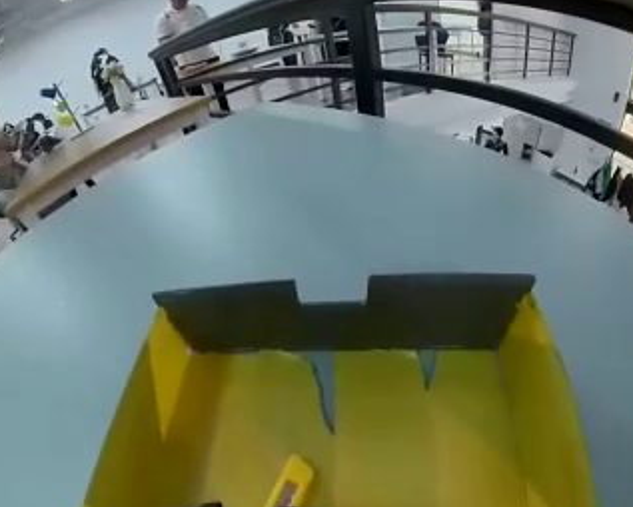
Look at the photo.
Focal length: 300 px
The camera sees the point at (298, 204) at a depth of 32.3 centimeters.
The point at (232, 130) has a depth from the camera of 59.1 centimeters.
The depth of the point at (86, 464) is 11.7 centimeters.
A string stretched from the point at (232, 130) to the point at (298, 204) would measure 35.7 centimeters.
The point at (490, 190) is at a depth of 32.2 centimeters.
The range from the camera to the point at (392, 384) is 15.0 centimeters.
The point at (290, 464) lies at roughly 11.3 centimeters from the camera.
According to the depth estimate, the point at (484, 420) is 13.1 centimeters from the camera.
